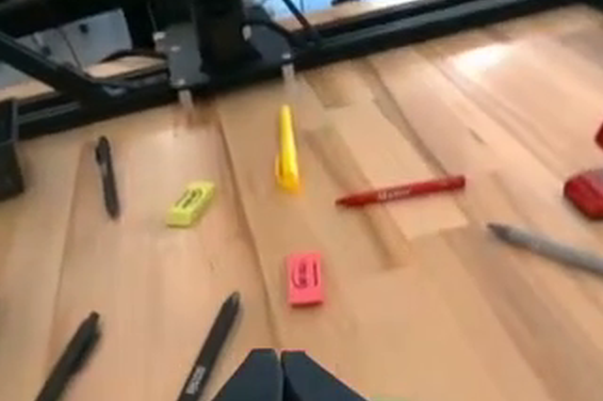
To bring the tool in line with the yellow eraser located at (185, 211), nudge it left.
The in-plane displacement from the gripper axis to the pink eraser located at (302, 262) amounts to 3.7cm to the right and 7.5cm down.
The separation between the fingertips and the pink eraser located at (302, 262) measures 27.4cm.
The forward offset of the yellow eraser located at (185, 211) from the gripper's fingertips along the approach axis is 34.0cm.
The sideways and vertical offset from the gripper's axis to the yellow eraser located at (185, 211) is 4.0cm to the left and 6.4cm down.
